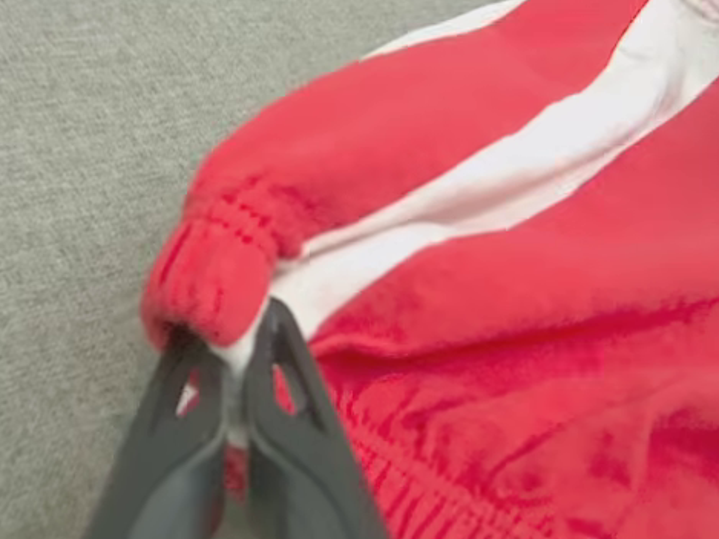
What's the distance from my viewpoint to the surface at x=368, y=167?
166 millimetres
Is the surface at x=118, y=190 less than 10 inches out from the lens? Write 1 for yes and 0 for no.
1
